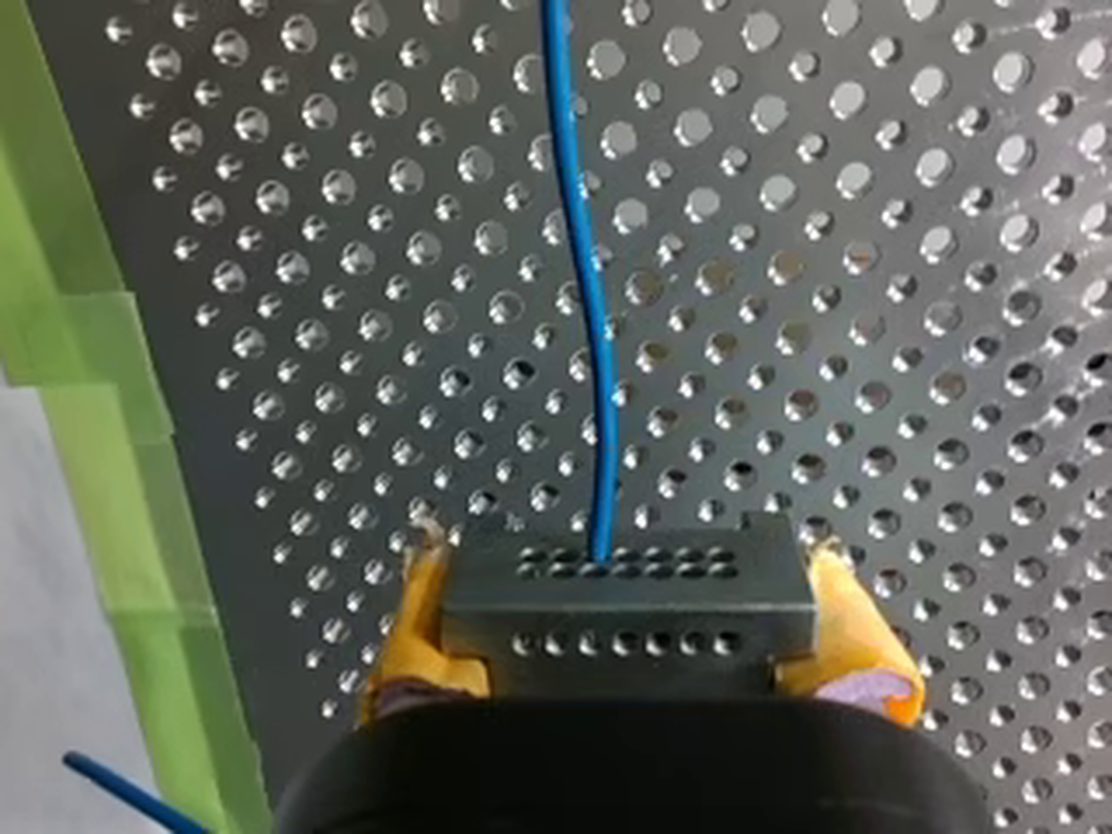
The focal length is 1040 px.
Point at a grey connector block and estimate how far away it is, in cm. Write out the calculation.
Position in the image: (668, 623)
Edges: (441, 617), (810, 603)
Span in pixels = √((810 − 441)² + (617 − 603)²) = 369 px
Real span ≈ 4.1 cm
Distance = focal length × real span / span in pixels = 1040 × 4.1 / 369 = 11.6 cm
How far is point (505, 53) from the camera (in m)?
0.275
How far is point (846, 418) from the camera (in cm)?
30.1
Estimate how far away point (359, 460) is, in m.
0.326
